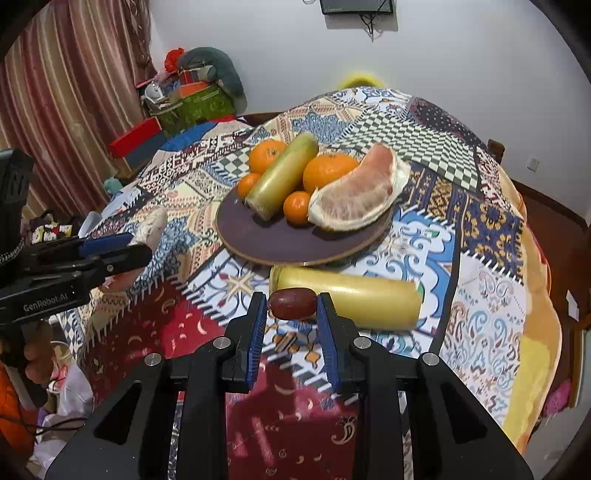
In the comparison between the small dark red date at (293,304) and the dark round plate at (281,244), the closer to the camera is the small dark red date.
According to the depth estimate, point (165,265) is 0.226 m from the camera.
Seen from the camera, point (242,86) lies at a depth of 1.376 m.
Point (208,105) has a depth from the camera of 1.333 m.
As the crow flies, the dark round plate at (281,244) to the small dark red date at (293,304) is 0.112 m.
